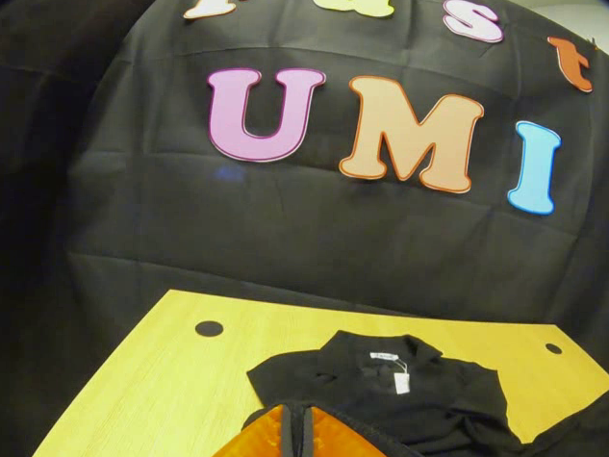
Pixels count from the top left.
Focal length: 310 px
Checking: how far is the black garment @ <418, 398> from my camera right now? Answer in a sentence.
The distance from the camera to the black garment @ <418, 398> is 0.322 m.
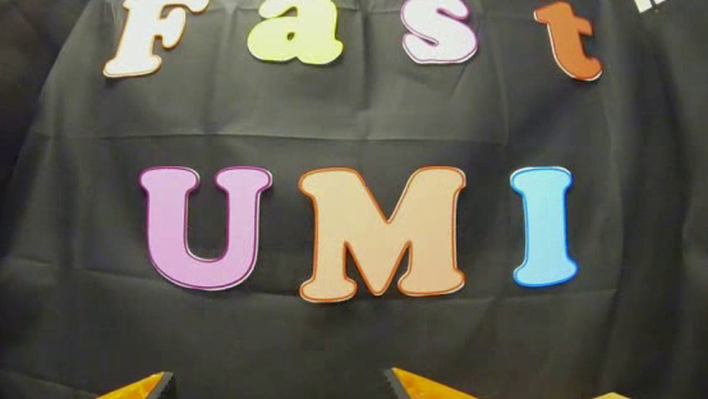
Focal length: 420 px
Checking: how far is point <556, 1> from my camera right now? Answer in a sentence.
The distance from the camera to point <556, 1> is 0.879 m.
